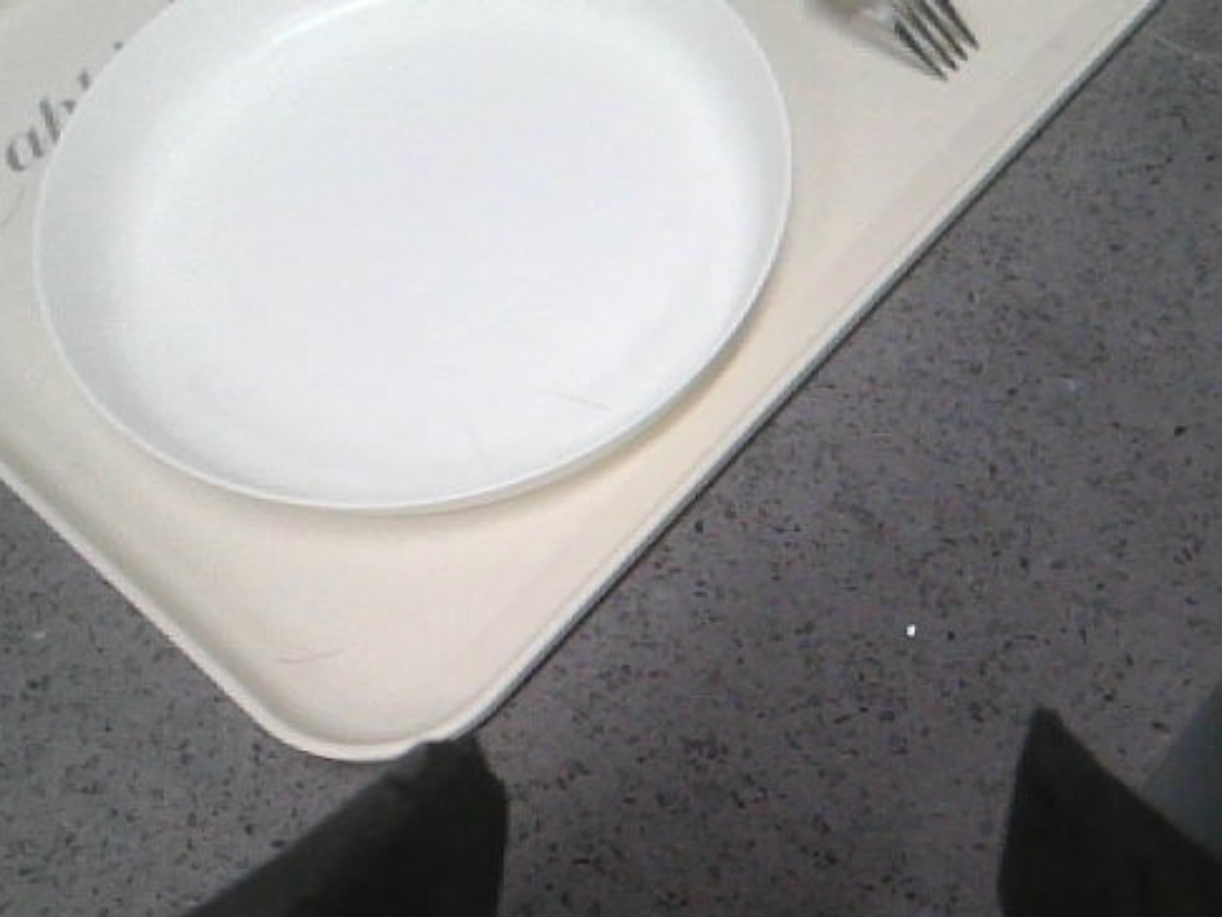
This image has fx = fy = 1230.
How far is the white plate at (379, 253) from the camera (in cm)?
29.5
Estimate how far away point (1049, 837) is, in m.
0.108
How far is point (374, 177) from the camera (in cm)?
32.6
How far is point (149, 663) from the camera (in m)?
0.275
